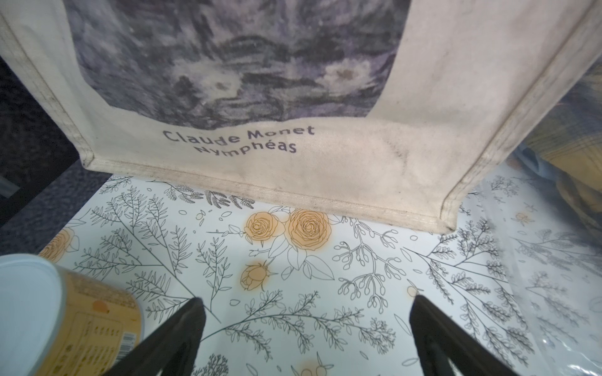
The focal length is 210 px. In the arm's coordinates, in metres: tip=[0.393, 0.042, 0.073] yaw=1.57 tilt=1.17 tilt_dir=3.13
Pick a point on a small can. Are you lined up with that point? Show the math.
Small can: at (65, 319)
Where the gripper would land if it went straight down: (303, 328)
Offset right in the picture ≈ -0.105 m
Offset up in the picture ≈ -0.004 m
Picture right, in the arm's axes = (cos(yaw), sin(yaw)) = (cos(1.57), sin(1.57)) = (0.001, 1.000)
Picture up, in the arm's axes = (-sin(yaw), cos(yaw)) = (-1.000, 0.001)
Move = offset right × picture right + offset up × picture up = -0.105 × (0.001, 1.000) + (-0.004) × (-1.000, 0.001) = (0.004, -0.105) m
Goal = tip + move = (0.393, 0.042) + (0.004, -0.105) = (0.397, -0.063) m
Length of the move = √(0.004² + (-0.105)²) = 0.105 m
Lined up (within 0.02 m)? 0.105 ≥ 0.02, so no
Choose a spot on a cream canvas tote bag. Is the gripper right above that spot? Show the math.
Cream canvas tote bag: at (293, 97)
Where the gripper would land if it went straight down: (303, 328)
Offset right in the picture ≈ -0.005 m
Offset up in the picture ≈ 0.079 m
Picture right, in the arm's axes = (cos(yaw), sin(yaw)) = (cos(1.57), sin(1.57)) = (0.001, 1.000)
Picture up, in the arm's axes = (-sin(yaw), cos(yaw)) = (-1.000, 0.001)
Move = offset right × picture right + offset up × picture up = -0.005 × (0.001, 1.000) + 0.079 × (-1.000, 0.001) = (-0.079, -0.005) m
Goal = tip + move = (0.393, 0.042) + (-0.079, -0.005) = (0.314, 0.037) m
Length of the move = √((-0.079)² + (-0.005)²) = 0.079 m
Lined up (within 0.02 m)? 0.079 ≥ 0.02, so no
